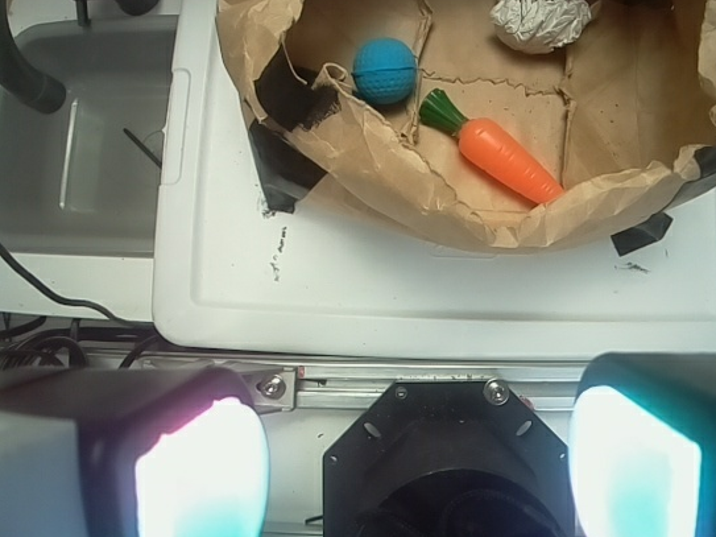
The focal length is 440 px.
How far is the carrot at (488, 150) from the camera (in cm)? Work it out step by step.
Real span: about 2.7 cm
Endpoints: (477, 165), (504, 131)
Apparent span = sqrt((504 - 477)^2 + (165 - 131)^2) = 43 px
Distance from the camera = focal length * real span / apparent span = 440 * 2.7 / 43 = 27.6 cm
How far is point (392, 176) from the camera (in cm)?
16.6
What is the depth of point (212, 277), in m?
0.282
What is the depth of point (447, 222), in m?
0.164
